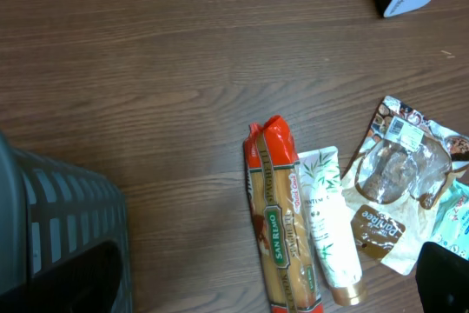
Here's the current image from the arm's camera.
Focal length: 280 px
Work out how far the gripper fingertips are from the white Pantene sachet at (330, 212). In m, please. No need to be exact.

Around 0.28 meters

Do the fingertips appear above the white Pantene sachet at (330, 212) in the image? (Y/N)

N

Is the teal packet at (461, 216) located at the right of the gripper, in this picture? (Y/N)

Y

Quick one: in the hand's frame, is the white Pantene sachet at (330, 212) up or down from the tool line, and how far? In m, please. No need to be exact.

0.15 meters down

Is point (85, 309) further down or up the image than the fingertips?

Down

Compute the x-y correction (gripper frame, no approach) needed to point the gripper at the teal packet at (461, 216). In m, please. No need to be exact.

0.30 meters right, then 0.19 meters down

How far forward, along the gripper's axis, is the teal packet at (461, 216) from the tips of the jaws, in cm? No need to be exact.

Around 27 centimeters

